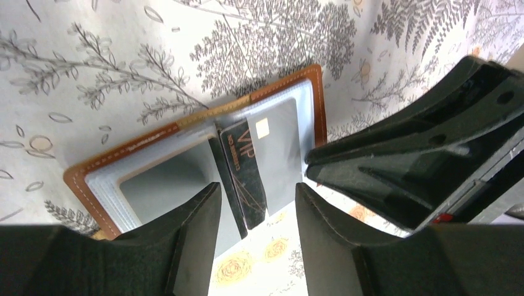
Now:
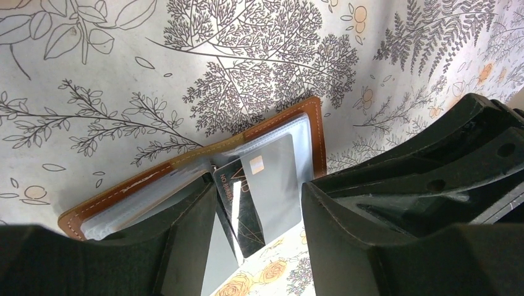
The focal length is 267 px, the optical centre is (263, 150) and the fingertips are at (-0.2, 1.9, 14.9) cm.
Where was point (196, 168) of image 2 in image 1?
[203, 130]
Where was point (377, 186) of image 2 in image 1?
[378, 147]
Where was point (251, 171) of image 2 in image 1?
[257, 134]
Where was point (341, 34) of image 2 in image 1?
[340, 3]
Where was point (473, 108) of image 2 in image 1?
[470, 68]
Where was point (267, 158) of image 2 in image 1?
[272, 122]
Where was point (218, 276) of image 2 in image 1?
[221, 245]
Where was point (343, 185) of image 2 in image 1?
[344, 150]
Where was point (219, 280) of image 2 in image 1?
[222, 248]
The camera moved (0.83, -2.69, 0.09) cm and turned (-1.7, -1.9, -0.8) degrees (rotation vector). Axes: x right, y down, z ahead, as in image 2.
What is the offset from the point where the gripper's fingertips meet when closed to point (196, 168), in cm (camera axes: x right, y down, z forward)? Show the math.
Match in image 1: (203, 130)
Lens distortion: small
With the camera's turn undone = (203, 130) rotated by (1.7, 1.9, 0.8) degrees = (212, 121)
Parallax in y = 121 − 168 = -47 px
Pixels from centre = 121 − 150 = -29 px
Depth = (focal length × move down − pixels from centre × move ahead) ÷ parallax = (267 × (-2.69) − (-29) × 0.09) ÷ (-47) = (-718.23 − (-2.61)) ÷ (-47) = -715.62 ÷ (-47) = 15.2 cm
Right of the camera = (x − centre x) × depth ÷ focal length = (196 − 263) × 15.2 ÷ 267 = -3.8 cm
Down from the camera = (y − centre y) × depth ÷ focal length = (168 − 150) × 15.2 ÷ 267 = 1.0 cm
Offset = (right, down, depth) − fingertips = (-3.8, 1.0, 15.2) − (-0.2, 1.9, 14.9) = (-3.6, -0.9, 0.3) cm
Is that point where the fingertips would close? maybe
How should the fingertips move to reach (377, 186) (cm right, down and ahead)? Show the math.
Match in image 1: (378, 147)
Lens distortion: small
With the camera's turn undone = (378, 147) rotated by (1.7, 1.9, 0.8) degrees = (389, 141)
Parallax in y = 141 − 186 = -45 px
Pixels from centre = 141 − 150 = -9 px
Depth = (focal length × move down − pixels from centre × move ahead) ÷ parallax = (267 × (-2.69) − (-9) × 0.09) ÷ (-45) = (-718.23 − (-0.81)) ÷ (-45) = -717.42 ÷ (-45) = 15.9 cm
Right of the camera = (x − centre x) × depth ÷ focal length = (377 − 263) × 15.9 ÷ 267 = 6.8 cm
Down from the camera = (y − centre y) × depth ÷ focal length = (186 − 150) × 15.9 ÷ 267 = 2.1 cm
Offset = (right, down, depth) − fingertips = (6.8, 2.1, 15.9) − (-0.2, 1.9, 14.9) = (7.0, 0.2, 1.0) cm
Is that point where the fingertips would close? no
